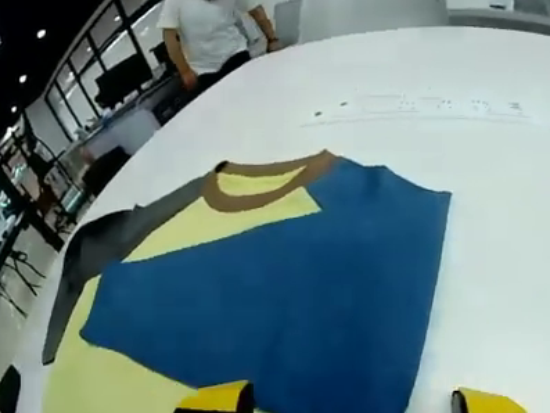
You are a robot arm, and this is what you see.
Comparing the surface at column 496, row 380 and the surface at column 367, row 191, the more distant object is the surface at column 367, row 191.
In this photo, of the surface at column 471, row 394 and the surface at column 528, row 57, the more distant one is the surface at column 528, row 57.
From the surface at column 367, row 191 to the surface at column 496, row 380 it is fifteen centimetres.
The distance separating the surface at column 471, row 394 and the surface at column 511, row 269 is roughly eight centimetres.
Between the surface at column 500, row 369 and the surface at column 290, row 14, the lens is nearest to the surface at column 500, row 369.
